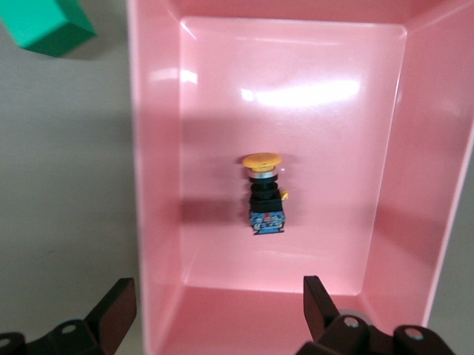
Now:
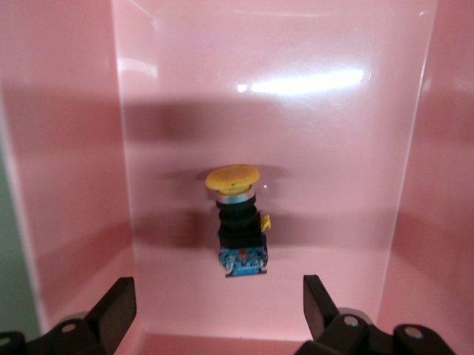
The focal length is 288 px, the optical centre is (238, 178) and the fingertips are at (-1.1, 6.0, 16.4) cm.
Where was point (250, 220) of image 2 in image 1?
[273, 191]
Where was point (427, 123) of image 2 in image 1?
[400, 127]
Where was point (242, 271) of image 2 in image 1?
[266, 230]
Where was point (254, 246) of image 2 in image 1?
[275, 211]
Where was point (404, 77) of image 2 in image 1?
[384, 93]
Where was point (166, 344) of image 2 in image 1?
[201, 293]
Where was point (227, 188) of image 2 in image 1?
[260, 167]
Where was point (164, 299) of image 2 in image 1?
[201, 257]
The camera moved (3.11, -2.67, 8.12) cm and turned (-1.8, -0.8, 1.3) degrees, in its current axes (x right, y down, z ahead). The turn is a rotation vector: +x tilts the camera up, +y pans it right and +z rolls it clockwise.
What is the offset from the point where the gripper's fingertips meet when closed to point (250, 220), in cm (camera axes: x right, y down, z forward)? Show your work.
Match in image 1: (273, 191)
Lens distortion: small
Without the rotation = (273, 191) rotated by (1.8, 0.8, -1.3) degrees = (277, 181)
Parallax in y = 181 - 220 = -39 px
Pixels from centre = 181 - 178 = 3 px
Depth = (focal length * move down - pixels from centre * move ahead) / parallax = (288 * (-2.67) - 3 * 8.12) / (-39) = (-768.96 - 24.36) / (-39) = -793.32 / (-39) = 20.3 cm
Right of the camera = (x - centre x) * depth / focal length = (250 - 238) * 20.3 / 288 = 0.8 cm
Down from the camera = (y - centre y) * depth / focal length = (220 - 178) * 20.3 / 288 = 3.0 cm
Offset = (right, down, depth) - fingertips = (0.8, 3.0, 20.3) - (-1.1, 6.0, 16.4) = (1.9, -3.0, 3.9) cm
Would closing now pinch that exact spot? no
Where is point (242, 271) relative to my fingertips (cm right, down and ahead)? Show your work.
Match in image 1: (266, 230)
Lens distortion: small
Without the rotation = (266, 230) rotated by (1.8, 0.8, -1.3) degrees = (271, 220)
Parallax in y = 220 - 271 = -51 px
Pixels from centre = 220 - 178 = 42 px
Depth = (focal length * move down - pixels from centre * move ahead) / parallax = (288 * (-2.67) - 42 * 8.12) / (-51) = (-768.96 - 341.04) / (-51) = -1110 / (-51) = 21.8 cm
Right of the camera = (x - centre x) * depth / focal length = (242 - 238) * 21.8 / 288 = 0.3 cm
Down from the camera = (y - centre y) * depth / focal length = (271 - 178) * 21.8 / 288 = 7.0 cm
Offset = (right, down, depth) - fingertips = (0.3, 7.0, 21.8) - (-1.1, 6.0, 16.4) = (1.4, 1.0, 5.4) cm
Would closing now pinch that exact spot? no
